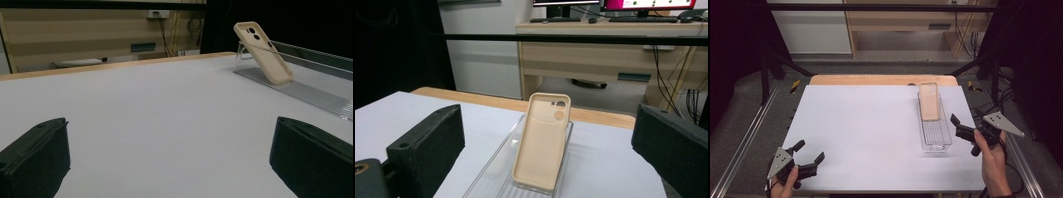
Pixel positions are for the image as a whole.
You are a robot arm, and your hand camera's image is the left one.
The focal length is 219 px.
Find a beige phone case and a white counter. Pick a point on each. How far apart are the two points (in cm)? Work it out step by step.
Beige phone case: pixel (263, 52), depth ~ 48.0 cm
White counter: pixel (143, 108), depth ~ 34.5 cm
Gap in the image plane ~ 29.3 cm
Depth gap = 48.0 - 34.5 = 13.5 cm
Straight-line distance = sqrt(gap in the image plane**2 + depth gap**2) = sqrt(29.3**2 + 13.5**2) = 32.3 cm
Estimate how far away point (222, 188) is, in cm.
21.3
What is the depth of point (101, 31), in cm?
148.6
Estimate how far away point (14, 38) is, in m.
1.267
